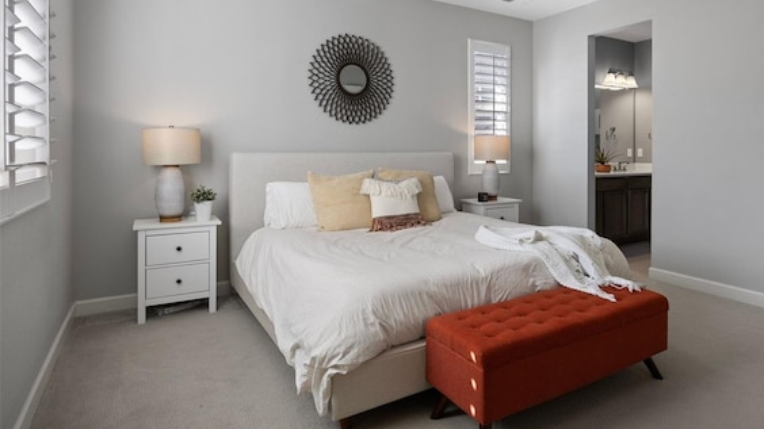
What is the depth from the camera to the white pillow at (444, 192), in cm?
439.5
